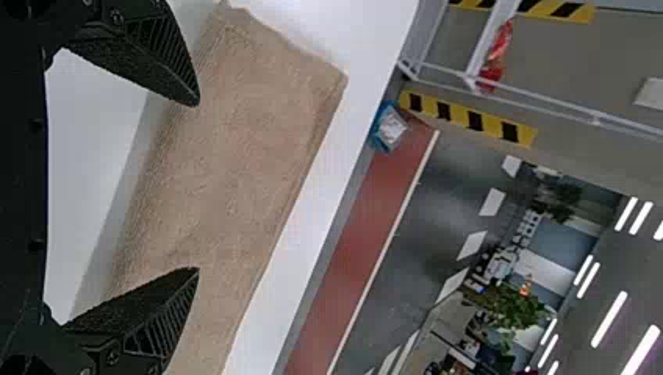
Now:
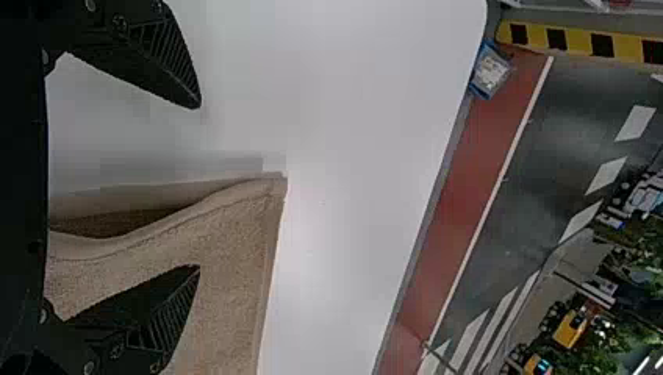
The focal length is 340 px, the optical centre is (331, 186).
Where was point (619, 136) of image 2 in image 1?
[482, 212]
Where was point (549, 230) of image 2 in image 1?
[427, 292]
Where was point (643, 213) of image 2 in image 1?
[497, 280]
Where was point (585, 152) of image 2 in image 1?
[457, 221]
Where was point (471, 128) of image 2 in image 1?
[371, 180]
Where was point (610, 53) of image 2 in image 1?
[480, 128]
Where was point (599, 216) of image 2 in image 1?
[466, 281]
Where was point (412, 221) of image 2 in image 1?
[338, 180]
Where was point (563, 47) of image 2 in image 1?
[448, 118]
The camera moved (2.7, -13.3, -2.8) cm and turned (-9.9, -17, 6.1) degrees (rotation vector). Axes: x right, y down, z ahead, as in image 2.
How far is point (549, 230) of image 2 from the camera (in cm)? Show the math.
Match in image 1: (427, 292)
Lens distortion: small
Corrected for the turn = (427, 292) rotated by (9.9, 17, -6.1) degrees = (553, 223)
Disparity in y = 223 - 230 = -7 px, too small to triangulate
Estimated depth ≈ 491.6 cm
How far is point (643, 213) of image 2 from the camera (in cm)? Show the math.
Match in image 1: (497, 280)
Lens distortion: small
Corrected for the turn = (497, 280) rotated by (9.9, 17, -6.1) degrees = (648, 205)
Disparity in y = 205 - 213 = -8 px, too small to triangulate
Estimated depth ≈ 727.1 cm
